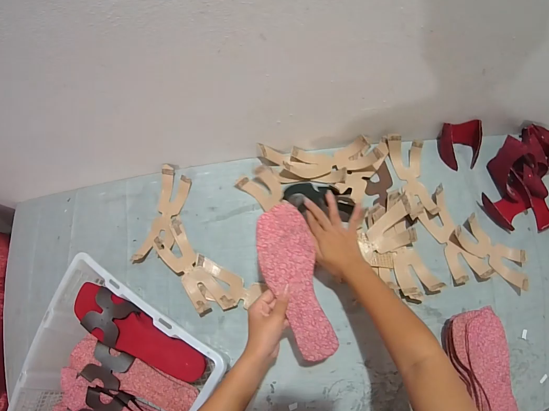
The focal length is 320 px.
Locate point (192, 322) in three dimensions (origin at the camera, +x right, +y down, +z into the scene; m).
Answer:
(-0.167, 0.238, 0.612)

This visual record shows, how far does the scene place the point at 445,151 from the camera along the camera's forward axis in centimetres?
63.6

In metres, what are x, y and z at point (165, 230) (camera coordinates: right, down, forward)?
(-0.236, 0.053, 0.676)

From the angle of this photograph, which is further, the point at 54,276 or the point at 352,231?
the point at 54,276

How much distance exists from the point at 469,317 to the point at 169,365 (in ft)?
1.697

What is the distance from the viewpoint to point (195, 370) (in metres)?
0.448

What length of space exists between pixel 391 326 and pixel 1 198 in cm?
104.2

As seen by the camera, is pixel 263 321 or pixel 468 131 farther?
pixel 468 131

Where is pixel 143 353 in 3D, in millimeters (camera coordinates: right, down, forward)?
(-213, 240, 455)

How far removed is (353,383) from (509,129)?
0.694 m

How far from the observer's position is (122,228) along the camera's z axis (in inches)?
27.81

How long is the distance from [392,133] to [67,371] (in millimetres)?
853

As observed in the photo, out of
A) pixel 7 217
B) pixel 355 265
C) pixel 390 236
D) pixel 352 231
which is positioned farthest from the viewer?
pixel 7 217

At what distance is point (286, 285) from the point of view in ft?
1.550

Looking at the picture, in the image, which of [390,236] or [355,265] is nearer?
[355,265]

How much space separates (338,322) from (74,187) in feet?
2.425

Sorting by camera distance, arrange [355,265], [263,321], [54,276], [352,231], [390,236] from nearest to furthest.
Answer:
[263,321] < [355,265] < [352,231] < [390,236] < [54,276]

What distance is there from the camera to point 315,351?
455mm

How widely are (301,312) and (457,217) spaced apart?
40.1 cm

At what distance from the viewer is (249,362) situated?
0.408 meters

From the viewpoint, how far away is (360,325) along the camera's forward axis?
1.874ft

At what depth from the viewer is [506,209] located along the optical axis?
1.956 ft

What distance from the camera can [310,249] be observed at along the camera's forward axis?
482mm
